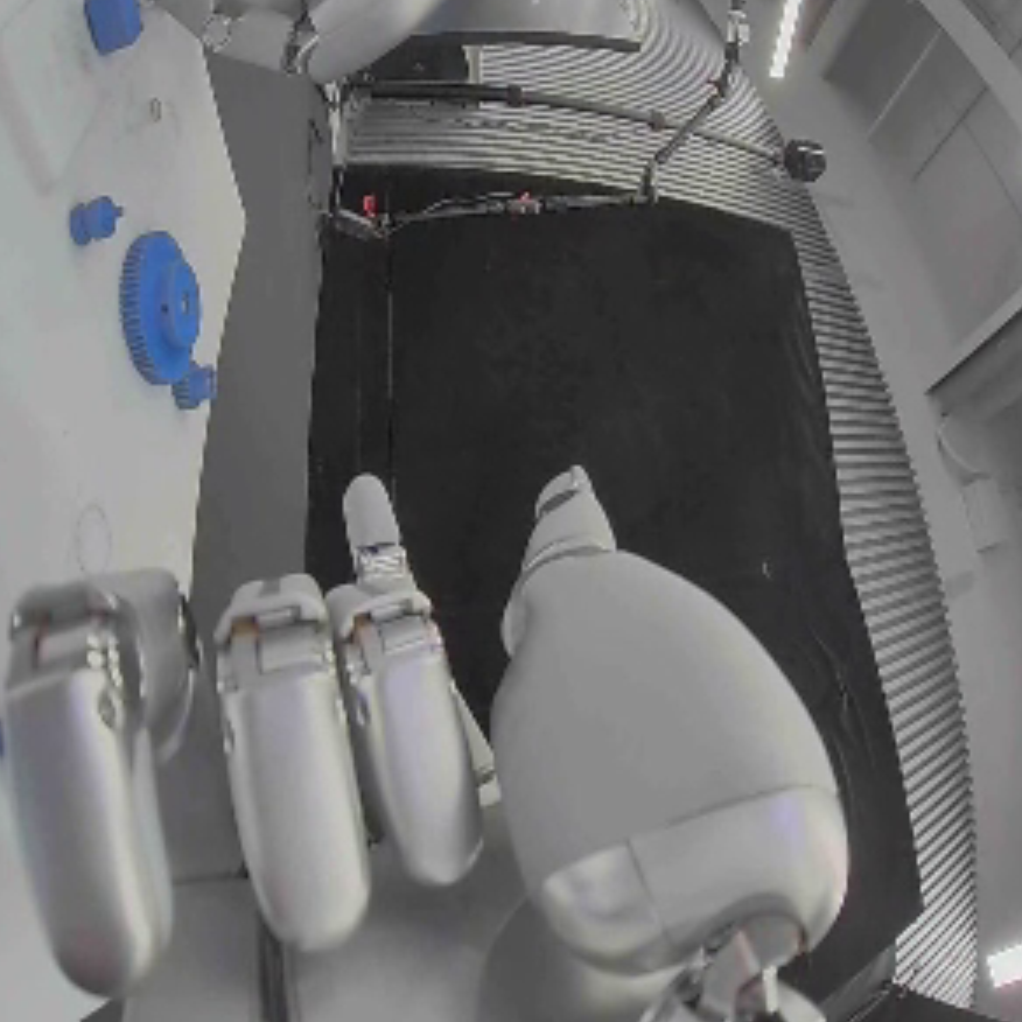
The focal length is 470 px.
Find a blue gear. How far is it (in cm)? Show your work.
Location: (155, 288)
Opposite edges: (161, 232), (161, 383)
Span in pixels = 383 − 232 = 151 px
True span ≈ 5.9 cm
Distance from the camera = focal length × true span ÷ span in pixels = 470 × 5.9 ÷ 151 = 18.4 cm
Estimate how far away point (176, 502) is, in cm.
21.5
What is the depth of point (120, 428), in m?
0.161
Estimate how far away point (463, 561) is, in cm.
85.6
